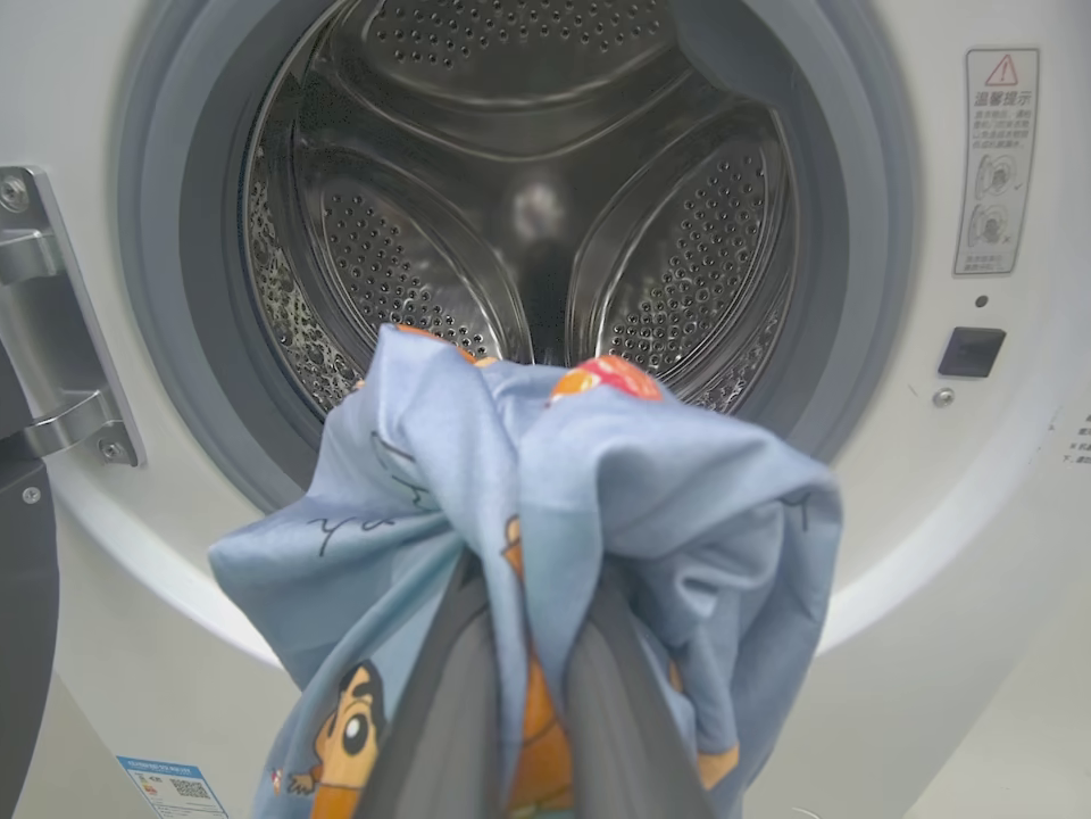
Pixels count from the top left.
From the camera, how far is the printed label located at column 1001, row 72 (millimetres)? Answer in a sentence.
The printed label located at column 1001, row 72 appears at a camera distance of 180 millimetres.
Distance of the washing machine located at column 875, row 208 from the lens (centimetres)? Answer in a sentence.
The z-distance from the camera to the washing machine located at column 875, row 208 is 20.4 centimetres.
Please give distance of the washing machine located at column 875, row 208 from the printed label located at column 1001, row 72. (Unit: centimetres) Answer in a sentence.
distance from the washing machine located at column 875, row 208 to the printed label located at column 1001, row 72 is roughly 5.6 centimetres
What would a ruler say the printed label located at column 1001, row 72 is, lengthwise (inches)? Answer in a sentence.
Physically, the printed label located at column 1001, row 72 is about 3.1 inches in length.
